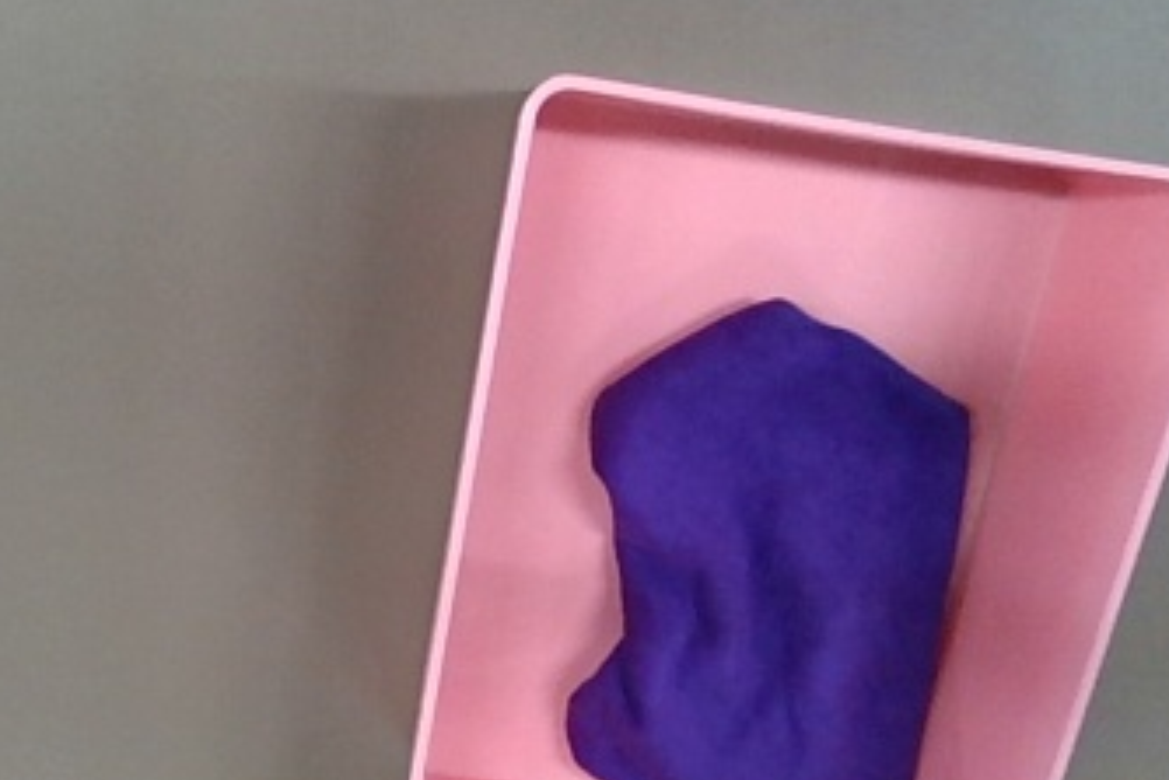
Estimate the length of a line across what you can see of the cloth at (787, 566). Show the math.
True size: about 14.5 cm
Edge pixels: (613, 544), (950, 588)
Apparent size = sqrt((950 - 613)^2 + (588 - 544)^2) = 340 px
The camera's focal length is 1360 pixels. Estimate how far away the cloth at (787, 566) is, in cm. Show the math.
Distance = focal length * true size / apparent size = 1360 * 14.5 / 340 = 58.0 cm
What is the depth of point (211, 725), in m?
0.60
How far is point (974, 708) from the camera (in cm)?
56.4
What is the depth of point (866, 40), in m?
0.52
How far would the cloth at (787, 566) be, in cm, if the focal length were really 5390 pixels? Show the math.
Distance = focal length * true size / apparent size = 5390 * 14.5 / 340 = 229.9 cm
